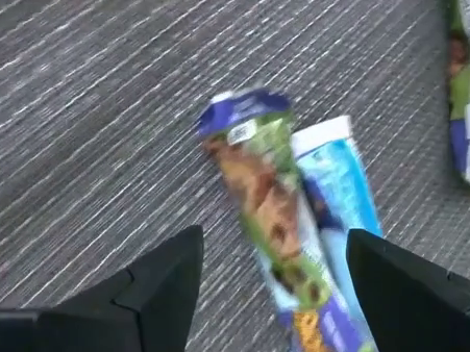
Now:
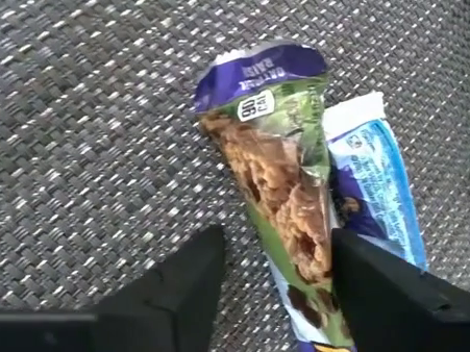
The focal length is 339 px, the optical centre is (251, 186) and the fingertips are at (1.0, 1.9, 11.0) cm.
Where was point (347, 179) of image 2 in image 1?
[312, 186]
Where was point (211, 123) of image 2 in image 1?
[210, 144]
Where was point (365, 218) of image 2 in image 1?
[328, 215]
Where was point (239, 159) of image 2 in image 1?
[230, 171]
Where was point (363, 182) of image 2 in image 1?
[324, 188]
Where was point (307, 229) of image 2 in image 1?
[281, 222]
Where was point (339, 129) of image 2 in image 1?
[306, 147]
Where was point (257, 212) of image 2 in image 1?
[244, 209]
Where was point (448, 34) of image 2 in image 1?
[408, 66]
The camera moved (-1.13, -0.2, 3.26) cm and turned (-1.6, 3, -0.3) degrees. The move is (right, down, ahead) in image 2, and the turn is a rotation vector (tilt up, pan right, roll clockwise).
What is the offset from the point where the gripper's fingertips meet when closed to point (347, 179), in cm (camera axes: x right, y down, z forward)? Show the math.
Match in image 1: (312, 186)
Lens distortion: small
Corrected for the turn = (312, 186) rotated by (1.6, -3, 0.3) degrees = (294, 177)
Shift in x = 294 - 347 = -53 px
Pixels from centre = 294 - 251 = 43 px
Depth = (focal length * move right - pixels from centre * move ahead) / shift = (339 * (-1.13) - 43 * 3.26) / (-53) = (-383.07 - 140.18) / (-53) = -523.25 / (-53) = 9.9 cm
Right of the camera = (x - centre x) * depth / focal length = (347 - 251) * 9.9 / 339 = 2.8 cm
Down from the camera = (y - centre y) * depth / focal length = (179 - 186) * 9.9 / 339 = -0.2 cm
Offset = (right, down, depth) - fingertips = (2.8, -0.2, 9.9) - (1.0, 1.9, 11.0) = (1.8, -2.1, -1.1) cm
Between the fingers? no
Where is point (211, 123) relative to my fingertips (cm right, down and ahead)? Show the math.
Match in image 1: (210, 144)
Lens distortion: small
Corrected for the turn = (210, 144) rotated by (1.6, -3, 0.3) degrees = (192, 134)
Shift in x = 192 - 211 = -19 px
Pixels from centre = 192 - 251 = -59 px
Depth = (focal length * move right - pixels from centre * move ahead) / shift = (339 * (-1.13) - (-59) * 3.26) / (-19) = (-383.07 - (-192.34)) / (-19) = -190.73 / (-19) = 10.0 cm
Right of the camera = (x - centre x) * depth / focal length = (211 - 251) * 10.0 / 339 = -1.2 cm
Down from the camera = (y - centre y) * depth / focal length = (123 - 186) * 10.0 / 339 = -1.9 cm
Offset = (right, down, depth) - fingertips = (-1.2, -1.9, 10.0) - (1.0, 1.9, 11.0) = (-2.2, -3.8, -1.0) cm
Between the fingers? no
